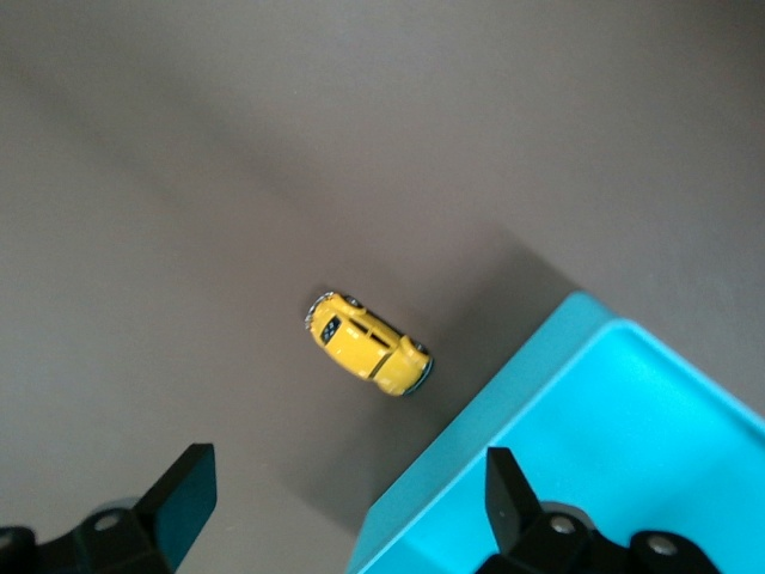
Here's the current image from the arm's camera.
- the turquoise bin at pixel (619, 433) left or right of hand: right
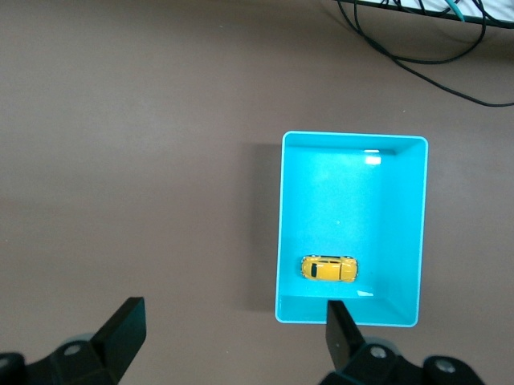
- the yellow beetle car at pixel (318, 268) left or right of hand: right
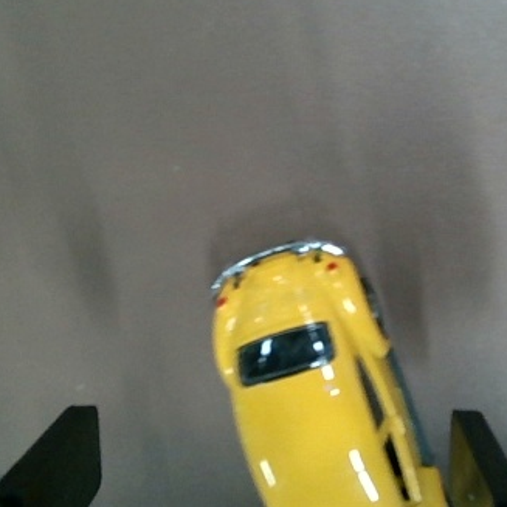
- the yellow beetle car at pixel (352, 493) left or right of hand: right
